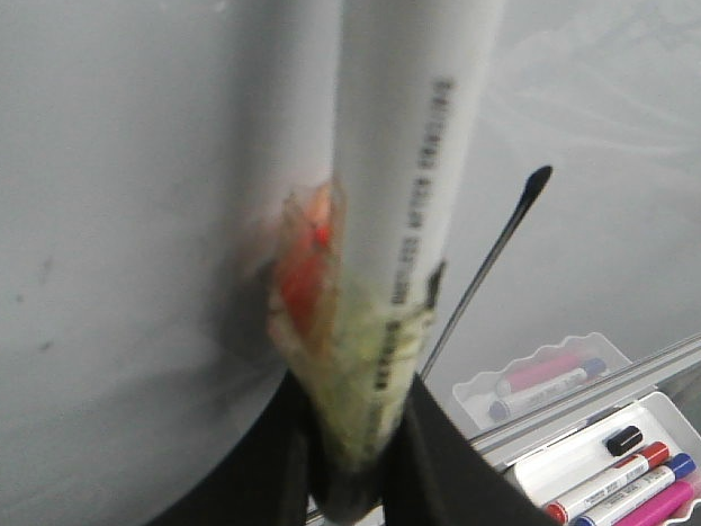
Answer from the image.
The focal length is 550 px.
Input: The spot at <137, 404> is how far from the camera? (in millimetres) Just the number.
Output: 131
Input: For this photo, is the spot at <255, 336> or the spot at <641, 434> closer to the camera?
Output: spot at <255, 336>
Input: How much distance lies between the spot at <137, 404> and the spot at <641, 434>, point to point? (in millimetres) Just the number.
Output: 488
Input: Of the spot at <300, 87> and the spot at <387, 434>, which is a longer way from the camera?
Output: spot at <300, 87>
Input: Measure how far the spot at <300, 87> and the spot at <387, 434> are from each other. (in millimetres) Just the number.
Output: 75
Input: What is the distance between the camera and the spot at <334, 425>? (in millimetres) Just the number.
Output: 89
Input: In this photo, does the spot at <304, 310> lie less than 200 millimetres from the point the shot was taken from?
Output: Yes.
